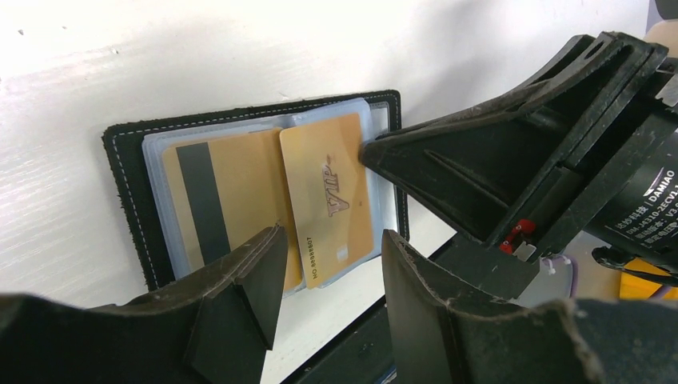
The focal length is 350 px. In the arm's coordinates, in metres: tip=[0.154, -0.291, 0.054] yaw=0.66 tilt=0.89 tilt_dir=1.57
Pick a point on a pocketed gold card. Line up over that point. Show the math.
Pocketed gold card: pixel (321, 144)
Where the gripper would land: (292, 215)
Error right in the image ≈ 0.019 m
Error up in the image ≈ 0.036 m
Image right, in the arm's axes = (cos(yaw), sin(yaw)) = (cos(0.66), sin(0.66)) = (0.790, 0.613)
Image up, in the arm's axes = (-sin(yaw), cos(yaw)) = (-0.613, 0.790)
Move = error right * image right + error up * image up = 0.019 * (0.790, 0.613) + 0.036 * (-0.613, 0.790) = (-0.007, 0.040) m
Target = tip + move = (0.154, -0.291) + (-0.007, 0.040) = (0.147, -0.251) m
Length of the move = sqrt((-0.007)^2 + 0.040^2) = 0.041 m
Lined up before the move (within 0.02 m)? 0.041 >= 0.02, so no
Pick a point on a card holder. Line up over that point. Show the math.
Card holder: pixel (123, 136)
Where the gripper would land: (292, 215)
Error right in the image ≈ -0.069 m
Error up in the image ≈ 0.043 m
Image right, in the arm's axes = (cos(yaw), sin(yaw)) = (cos(0.66), sin(0.66)) = (0.790, 0.613)
Image up, in the arm's axes = (-sin(yaw), cos(yaw)) = (-0.613, 0.790)
Move = error right * image right + error up * image up = -0.069 * (0.790, 0.613) + 0.043 * (-0.613, 0.790) = (-0.081, -0.008) m
Target = tip + move = (0.154, -0.291) + (-0.081, -0.008) = (0.073, -0.299) m
Length of the move = sqrt((-0.081)^2 + (-0.008)^2) = 0.081 m
Lined up before the move (within 0.02 m)? 0.081 >= 0.02, so no
